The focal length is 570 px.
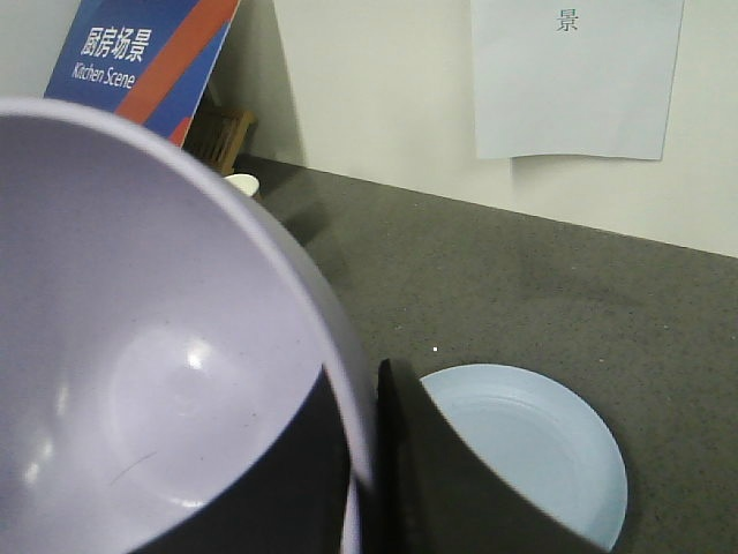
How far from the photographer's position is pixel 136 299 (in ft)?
0.516

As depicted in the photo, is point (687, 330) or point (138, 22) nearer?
point (687, 330)

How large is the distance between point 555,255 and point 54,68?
1087mm

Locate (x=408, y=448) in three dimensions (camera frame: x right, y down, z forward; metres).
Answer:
(0.006, 0.027, 0.081)

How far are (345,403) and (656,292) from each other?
636 millimetres

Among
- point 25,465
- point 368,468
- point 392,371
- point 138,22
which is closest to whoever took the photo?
point 368,468

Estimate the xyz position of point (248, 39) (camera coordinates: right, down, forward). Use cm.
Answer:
(-20.8, -38.0, 98.7)

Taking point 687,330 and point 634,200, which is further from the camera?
point 634,200

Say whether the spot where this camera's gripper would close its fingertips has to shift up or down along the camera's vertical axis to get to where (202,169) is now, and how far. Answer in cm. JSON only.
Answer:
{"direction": "up", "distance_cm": 4.6}

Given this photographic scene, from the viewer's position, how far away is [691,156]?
625mm

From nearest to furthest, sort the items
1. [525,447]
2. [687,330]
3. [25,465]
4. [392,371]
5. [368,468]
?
[368,468] → [392,371] → [25,465] → [525,447] → [687,330]

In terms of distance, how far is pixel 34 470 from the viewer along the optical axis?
0.504 ft

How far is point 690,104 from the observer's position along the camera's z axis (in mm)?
596

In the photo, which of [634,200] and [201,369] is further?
[634,200]

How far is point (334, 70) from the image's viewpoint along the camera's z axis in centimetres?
89.6

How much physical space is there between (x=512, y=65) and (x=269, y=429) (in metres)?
0.590

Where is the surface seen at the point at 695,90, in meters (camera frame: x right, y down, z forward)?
(0.335, -0.173, 0.585)

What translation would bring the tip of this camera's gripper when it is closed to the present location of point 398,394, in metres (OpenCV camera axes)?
(0.005, -0.007, -0.023)

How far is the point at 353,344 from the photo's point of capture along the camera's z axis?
103 mm

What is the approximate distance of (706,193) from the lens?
2.091 ft

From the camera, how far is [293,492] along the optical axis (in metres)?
0.068

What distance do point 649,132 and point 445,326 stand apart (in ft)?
1.027

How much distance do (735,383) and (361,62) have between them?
0.629m

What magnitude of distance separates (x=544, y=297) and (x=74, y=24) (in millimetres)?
1093

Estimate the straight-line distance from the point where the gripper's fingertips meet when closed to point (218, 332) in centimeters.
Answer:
5.6

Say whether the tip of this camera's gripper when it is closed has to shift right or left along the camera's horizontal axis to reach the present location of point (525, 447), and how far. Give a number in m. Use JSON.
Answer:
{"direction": "right", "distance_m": 0.139}

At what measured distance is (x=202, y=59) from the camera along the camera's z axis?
87.1 cm
